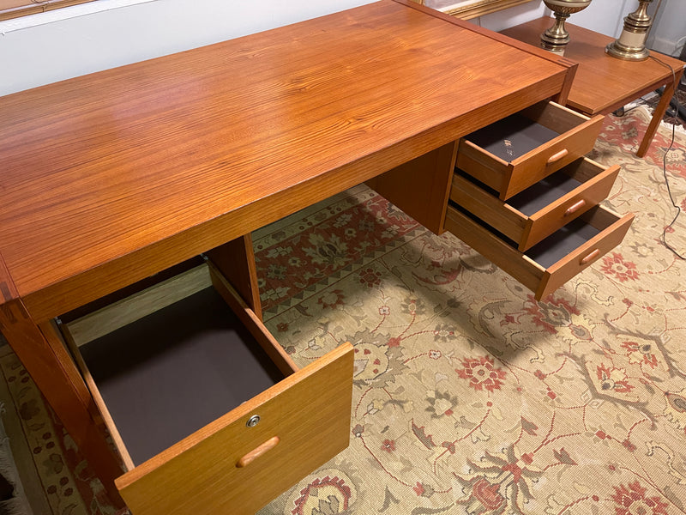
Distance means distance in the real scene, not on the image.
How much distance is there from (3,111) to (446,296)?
1.21 meters

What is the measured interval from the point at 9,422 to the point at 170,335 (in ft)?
1.79

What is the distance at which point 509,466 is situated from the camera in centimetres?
120

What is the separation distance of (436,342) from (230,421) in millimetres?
836

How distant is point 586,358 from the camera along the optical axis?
1423mm

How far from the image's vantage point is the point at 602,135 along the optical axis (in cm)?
231

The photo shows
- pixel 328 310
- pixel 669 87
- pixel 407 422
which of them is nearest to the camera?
pixel 407 422

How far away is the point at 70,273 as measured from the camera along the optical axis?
2.39 feet

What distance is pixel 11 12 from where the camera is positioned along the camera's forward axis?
3.43ft

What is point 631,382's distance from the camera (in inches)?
54.0

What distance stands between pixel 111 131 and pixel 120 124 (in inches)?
1.1

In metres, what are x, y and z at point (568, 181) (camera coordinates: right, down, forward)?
(0.61, -0.21, 1.40)

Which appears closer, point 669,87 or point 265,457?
point 265,457

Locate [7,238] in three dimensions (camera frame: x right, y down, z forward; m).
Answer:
(-0.51, -0.03, 0.78)

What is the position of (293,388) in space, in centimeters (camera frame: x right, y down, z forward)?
(-7, 20, 78)

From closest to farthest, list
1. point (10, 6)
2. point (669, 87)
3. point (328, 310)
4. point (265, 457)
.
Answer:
point (265, 457), point (10, 6), point (328, 310), point (669, 87)

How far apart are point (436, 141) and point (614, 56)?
1.33 m

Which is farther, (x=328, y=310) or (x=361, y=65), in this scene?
(x=328, y=310)

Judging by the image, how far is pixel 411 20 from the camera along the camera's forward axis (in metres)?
1.49

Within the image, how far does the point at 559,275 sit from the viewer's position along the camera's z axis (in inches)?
47.3

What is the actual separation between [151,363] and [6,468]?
1.55 feet

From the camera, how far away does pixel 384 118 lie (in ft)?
3.46

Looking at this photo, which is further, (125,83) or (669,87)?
(669,87)
